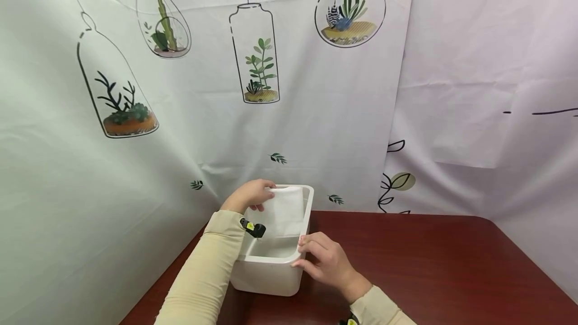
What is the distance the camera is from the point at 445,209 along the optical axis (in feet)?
2.271

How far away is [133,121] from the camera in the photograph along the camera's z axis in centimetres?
44.5

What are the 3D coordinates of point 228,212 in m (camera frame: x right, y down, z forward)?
(-0.134, 0.113, 0.426)

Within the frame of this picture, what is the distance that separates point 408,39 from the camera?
0.513m

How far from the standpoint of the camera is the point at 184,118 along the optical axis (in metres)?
0.663

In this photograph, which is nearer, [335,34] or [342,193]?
[335,34]

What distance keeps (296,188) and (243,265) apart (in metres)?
0.253

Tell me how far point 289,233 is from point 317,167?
0.261 m

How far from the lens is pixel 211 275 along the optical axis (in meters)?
0.358

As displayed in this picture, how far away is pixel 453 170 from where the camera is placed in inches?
24.72

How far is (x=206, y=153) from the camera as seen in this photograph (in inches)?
29.03

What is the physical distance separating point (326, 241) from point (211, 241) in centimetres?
22.4

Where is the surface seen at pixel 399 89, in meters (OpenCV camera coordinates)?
(0.292, -0.223, 0.573)

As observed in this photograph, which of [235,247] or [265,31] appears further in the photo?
[265,31]

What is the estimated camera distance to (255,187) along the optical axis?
0.514 meters

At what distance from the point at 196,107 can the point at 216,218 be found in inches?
16.28

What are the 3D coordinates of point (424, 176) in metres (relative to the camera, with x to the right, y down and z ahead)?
(0.426, 0.048, 0.676)

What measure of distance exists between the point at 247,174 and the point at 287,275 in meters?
0.420

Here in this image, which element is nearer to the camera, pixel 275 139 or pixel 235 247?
pixel 235 247

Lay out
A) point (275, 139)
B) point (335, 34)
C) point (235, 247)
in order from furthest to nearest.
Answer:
1. point (275, 139)
2. point (335, 34)
3. point (235, 247)

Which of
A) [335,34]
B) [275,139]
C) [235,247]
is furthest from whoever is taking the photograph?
[275,139]

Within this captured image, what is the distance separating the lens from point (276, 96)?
615mm

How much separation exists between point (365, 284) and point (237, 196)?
0.331 meters
